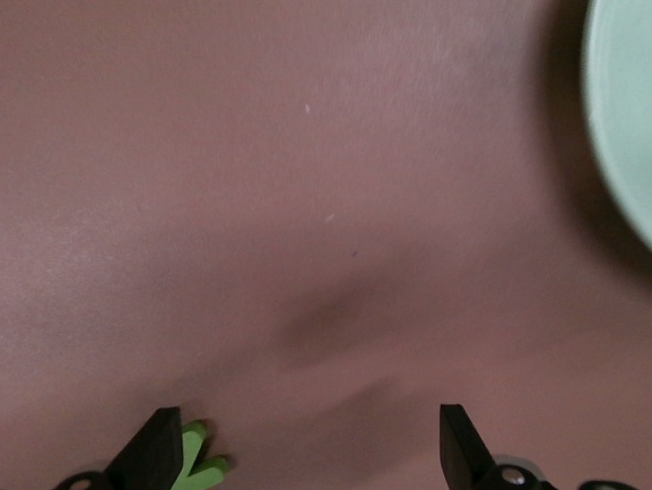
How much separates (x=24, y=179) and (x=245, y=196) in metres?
0.093

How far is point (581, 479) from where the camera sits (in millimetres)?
203

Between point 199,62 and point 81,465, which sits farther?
point 81,465

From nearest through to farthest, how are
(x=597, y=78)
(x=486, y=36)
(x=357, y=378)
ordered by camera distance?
(x=597, y=78) → (x=486, y=36) → (x=357, y=378)

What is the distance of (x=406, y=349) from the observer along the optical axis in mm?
195

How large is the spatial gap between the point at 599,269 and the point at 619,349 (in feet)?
0.130

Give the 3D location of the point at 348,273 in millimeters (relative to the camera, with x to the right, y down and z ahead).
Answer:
(10, 12, 190)

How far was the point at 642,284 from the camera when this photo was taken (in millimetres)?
185

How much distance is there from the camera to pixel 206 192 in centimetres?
18.6

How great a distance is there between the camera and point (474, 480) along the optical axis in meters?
0.109

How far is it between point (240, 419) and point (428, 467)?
93 mm

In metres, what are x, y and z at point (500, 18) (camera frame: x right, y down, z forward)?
(0.069, -0.090, 0.172)

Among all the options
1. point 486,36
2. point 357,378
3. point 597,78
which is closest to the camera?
point 597,78

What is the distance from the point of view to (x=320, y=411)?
20.0 cm

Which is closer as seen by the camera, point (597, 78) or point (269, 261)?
point (597, 78)

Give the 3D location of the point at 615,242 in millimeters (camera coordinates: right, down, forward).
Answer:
(124, -1, 182)

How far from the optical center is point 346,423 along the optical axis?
7.92 inches

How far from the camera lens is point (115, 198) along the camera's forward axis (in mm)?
187

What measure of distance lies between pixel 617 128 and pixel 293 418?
0.185 m

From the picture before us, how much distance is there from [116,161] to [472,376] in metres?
0.181

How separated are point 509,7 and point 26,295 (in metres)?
0.236

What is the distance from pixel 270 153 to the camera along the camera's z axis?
0.182m
